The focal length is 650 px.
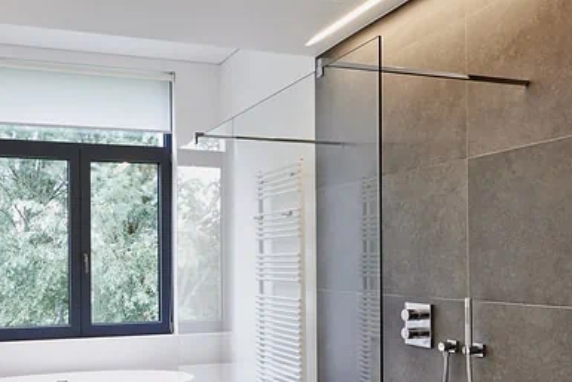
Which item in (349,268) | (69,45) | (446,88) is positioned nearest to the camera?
(349,268)

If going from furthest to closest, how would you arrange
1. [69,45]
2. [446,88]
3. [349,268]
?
[69,45] > [446,88] > [349,268]

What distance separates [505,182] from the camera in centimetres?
264

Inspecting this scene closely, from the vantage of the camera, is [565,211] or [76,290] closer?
[565,211]

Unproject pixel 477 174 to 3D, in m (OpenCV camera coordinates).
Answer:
(0.74, -0.05, 2.77)

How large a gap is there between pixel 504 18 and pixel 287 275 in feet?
4.23

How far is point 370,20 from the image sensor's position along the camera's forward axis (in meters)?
3.39

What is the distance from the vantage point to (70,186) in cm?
484

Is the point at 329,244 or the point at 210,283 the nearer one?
the point at 329,244

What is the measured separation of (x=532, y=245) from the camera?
8.24 feet

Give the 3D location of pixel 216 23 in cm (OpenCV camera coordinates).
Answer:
(-36, -80, 322)

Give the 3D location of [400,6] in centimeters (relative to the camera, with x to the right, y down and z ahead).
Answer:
(50, -83, 325)

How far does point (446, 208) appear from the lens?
2904 mm

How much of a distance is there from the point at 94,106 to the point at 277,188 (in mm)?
2516

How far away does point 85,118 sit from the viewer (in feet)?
16.0

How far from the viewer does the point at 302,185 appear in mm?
2788

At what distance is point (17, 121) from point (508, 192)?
353 cm

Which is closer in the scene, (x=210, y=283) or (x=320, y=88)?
(x=320, y=88)

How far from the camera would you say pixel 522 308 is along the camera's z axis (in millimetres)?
2527

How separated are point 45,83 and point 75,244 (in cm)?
124

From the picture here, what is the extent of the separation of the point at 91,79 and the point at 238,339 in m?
2.72

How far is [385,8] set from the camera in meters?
3.26

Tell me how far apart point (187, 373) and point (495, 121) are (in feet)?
6.47
